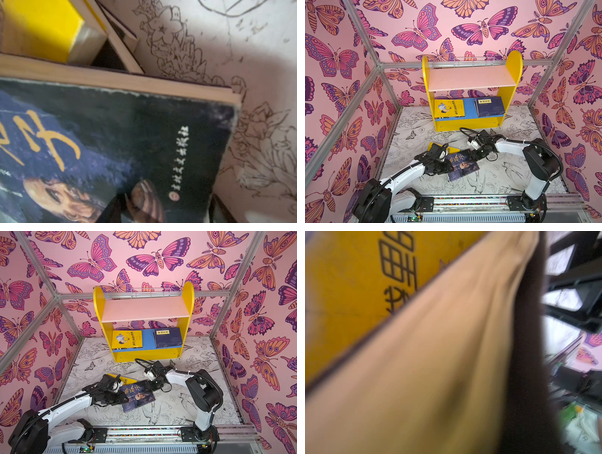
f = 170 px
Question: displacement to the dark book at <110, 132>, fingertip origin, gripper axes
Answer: 0.8 inches to the left / 1.9 inches up / 0.1 inches back

